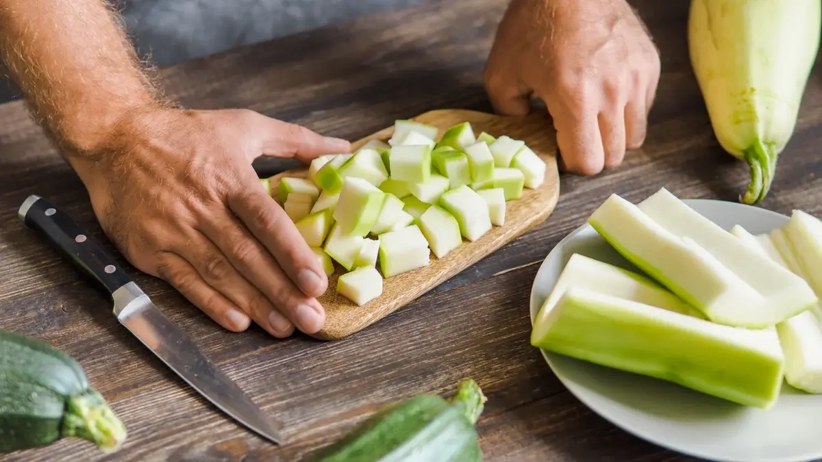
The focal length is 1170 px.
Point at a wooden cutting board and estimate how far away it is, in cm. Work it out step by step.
Pixel: (465, 252)
Endpoints: (322, 339), (551, 126)
Size in pixels = √((551 − 322)² + (339 − 126)²) = 313 px
Physical size ≈ 20.7 cm
Distance = focal length × physical size / size in pixels = 1170 × 20.7 / 313 = 77.4 cm
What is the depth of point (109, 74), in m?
0.820
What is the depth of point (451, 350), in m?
0.701
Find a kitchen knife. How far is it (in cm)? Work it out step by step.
Pixel: (146, 315)
Endpoints: (25, 200), (279, 441)
Size in pixels = √((279 − 25)² + (441 − 200)²) = 350 px
Physical size ≈ 21.2 cm
Distance = focal length × physical size / size in pixels = 1170 × 21.2 / 350 = 70.9 cm
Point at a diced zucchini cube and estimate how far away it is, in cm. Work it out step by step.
Pixel: (357, 207)
Endpoints: (351, 235), (363, 179)
Size in pixels = √((363 − 351)² + (235 − 179)²) = 57 px
Physical size ≈ 3.6 cm
Distance = focal length × physical size / size in pixels = 1170 × 3.6 / 57 = 73.9 cm
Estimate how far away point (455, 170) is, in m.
0.793
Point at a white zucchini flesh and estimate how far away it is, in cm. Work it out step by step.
Pixel: (666, 347)
Endpoints: (547, 315), (781, 376)
Size in pixels = √((781 − 547)² + (376 − 315)²) = 242 px
Physical size ≈ 13.1 cm
Distance = focal length × physical size / size in pixels = 1170 × 13.1 / 242 = 63.3 cm
